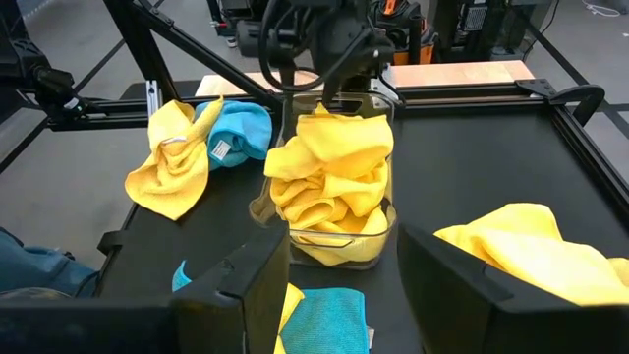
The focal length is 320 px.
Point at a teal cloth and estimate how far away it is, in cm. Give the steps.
Position in the image: (326, 325)
Edges: (288, 321), (365, 321)
Span in the image = 365 − 288 = 77 px
Real span ≈ 9.1 cm
Distance = focal length × real span ÷ span in the image = 320 × 9.1 ÷ 77 = 37.8 cm
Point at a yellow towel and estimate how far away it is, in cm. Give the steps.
Position in the image: (164, 186)
Edges: (155, 210), (193, 110)
Span in the image = √((193 − 155)² + (210 − 110)²) = 107 px
Real span ≈ 18.3 cm
Distance = focal length × real span ÷ span in the image = 320 × 18.3 ÷ 107 = 54.7 cm
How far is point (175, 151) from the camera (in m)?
0.505
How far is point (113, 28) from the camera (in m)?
2.946
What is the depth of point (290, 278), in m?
0.419
